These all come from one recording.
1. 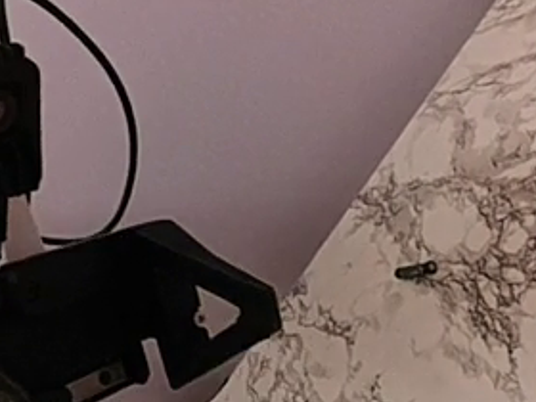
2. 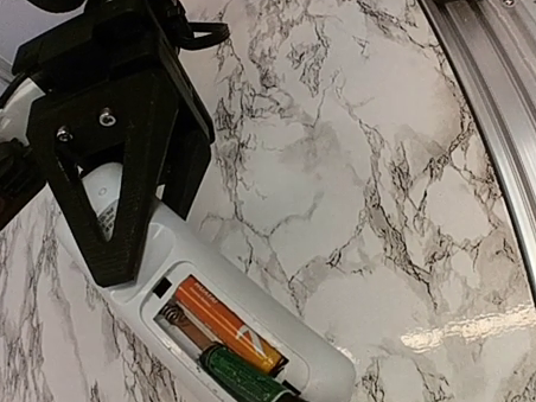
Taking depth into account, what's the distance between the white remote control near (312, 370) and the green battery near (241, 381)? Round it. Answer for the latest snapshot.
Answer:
0.02 m
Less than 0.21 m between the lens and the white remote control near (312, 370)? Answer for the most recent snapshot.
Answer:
yes
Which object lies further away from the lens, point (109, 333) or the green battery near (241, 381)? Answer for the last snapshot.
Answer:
point (109, 333)
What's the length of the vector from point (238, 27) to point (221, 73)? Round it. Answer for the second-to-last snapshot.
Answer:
0.06 m
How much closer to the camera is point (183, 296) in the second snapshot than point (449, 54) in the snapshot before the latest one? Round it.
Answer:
0.68 m
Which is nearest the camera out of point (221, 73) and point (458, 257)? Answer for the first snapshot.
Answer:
point (458, 257)
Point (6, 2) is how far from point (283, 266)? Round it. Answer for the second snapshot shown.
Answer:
0.69 m
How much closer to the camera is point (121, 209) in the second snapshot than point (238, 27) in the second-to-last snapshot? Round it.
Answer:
0.61 m
